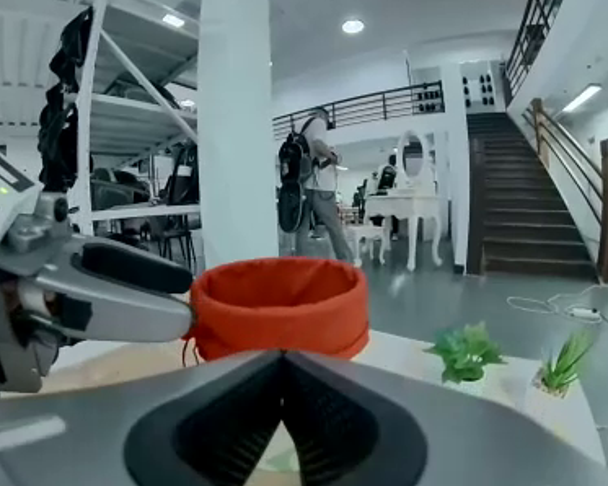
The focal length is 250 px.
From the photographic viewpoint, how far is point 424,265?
8.478 feet

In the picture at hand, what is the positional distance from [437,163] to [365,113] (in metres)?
2.689

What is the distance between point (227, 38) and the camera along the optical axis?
2.526 ft

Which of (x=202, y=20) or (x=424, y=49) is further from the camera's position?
(x=424, y=49)

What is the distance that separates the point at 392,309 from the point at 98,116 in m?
2.004

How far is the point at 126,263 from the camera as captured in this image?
0.181 m

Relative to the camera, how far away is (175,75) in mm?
1181

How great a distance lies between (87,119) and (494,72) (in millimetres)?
7872

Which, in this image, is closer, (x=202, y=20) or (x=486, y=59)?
(x=202, y=20)

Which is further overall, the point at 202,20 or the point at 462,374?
the point at 202,20

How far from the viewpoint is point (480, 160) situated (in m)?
1.918

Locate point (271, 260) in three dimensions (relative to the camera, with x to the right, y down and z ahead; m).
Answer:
(-0.045, 0.024, 0.337)

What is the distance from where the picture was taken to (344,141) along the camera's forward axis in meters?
5.972

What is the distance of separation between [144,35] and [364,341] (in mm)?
1416

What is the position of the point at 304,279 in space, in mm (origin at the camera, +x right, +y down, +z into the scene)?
(0, 49, 328)

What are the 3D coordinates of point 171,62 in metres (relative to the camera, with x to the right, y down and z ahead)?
(-0.733, -1.015, 1.073)

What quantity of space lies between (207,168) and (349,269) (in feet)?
2.737

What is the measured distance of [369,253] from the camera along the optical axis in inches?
122.97

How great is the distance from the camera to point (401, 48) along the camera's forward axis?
17.553ft

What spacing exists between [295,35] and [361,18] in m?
1.654

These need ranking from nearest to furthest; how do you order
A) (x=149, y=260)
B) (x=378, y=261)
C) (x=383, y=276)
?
(x=149, y=260), (x=383, y=276), (x=378, y=261)

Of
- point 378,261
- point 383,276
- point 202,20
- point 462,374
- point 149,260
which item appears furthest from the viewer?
point 378,261

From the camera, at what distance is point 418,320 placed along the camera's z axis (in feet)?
4.893
